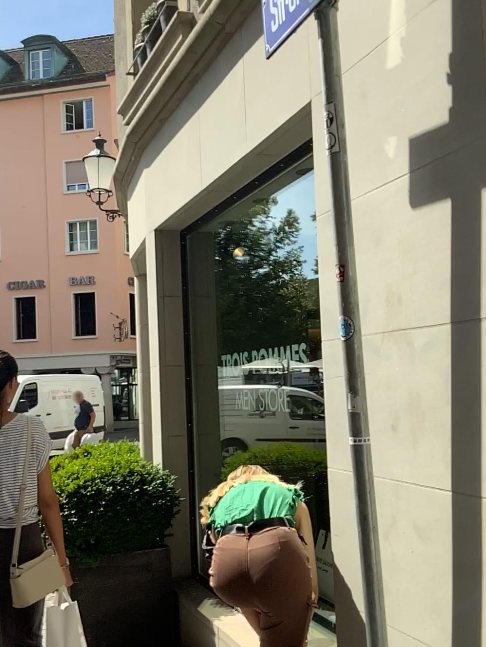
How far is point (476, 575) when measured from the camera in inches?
82.0

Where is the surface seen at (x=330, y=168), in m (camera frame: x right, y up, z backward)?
(0.26, 0.46, -2.36)

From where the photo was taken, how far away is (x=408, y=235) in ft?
7.78

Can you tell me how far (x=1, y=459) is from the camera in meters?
3.04

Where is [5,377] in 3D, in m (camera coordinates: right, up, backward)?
(-0.93, -0.21, -3.08)

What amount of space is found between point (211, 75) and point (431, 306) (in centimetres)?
221

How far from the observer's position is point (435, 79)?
226 cm

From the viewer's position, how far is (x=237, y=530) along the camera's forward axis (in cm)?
279

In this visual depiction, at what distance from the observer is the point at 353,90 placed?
2.50m

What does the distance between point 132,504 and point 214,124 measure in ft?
7.25

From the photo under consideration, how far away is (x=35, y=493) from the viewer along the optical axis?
311 cm

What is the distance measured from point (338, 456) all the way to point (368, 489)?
0.48ft

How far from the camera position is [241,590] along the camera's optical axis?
2.65 metres

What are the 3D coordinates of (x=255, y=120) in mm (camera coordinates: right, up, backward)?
(56, 892, -3503)

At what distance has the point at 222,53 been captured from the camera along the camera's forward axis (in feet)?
12.6
